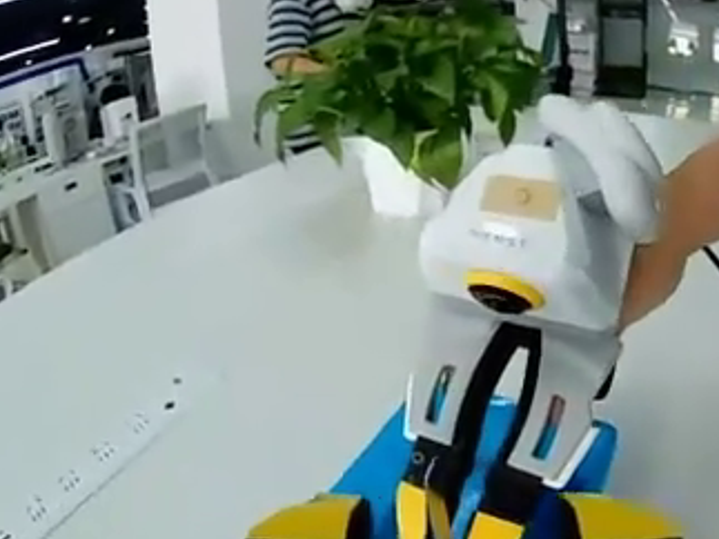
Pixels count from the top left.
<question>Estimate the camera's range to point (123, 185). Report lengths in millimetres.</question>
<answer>Approx. 2366 millimetres</answer>
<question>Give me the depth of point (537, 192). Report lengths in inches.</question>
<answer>Approx. 5.3 inches</answer>
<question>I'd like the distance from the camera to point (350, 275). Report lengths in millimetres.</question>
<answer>Approx. 550 millimetres</answer>
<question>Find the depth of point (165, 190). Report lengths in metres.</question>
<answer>Approx. 2.324 metres</answer>
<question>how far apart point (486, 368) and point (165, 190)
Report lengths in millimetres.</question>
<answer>Approx. 2438 millimetres</answer>
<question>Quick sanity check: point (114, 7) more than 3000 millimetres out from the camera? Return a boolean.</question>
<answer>True</answer>
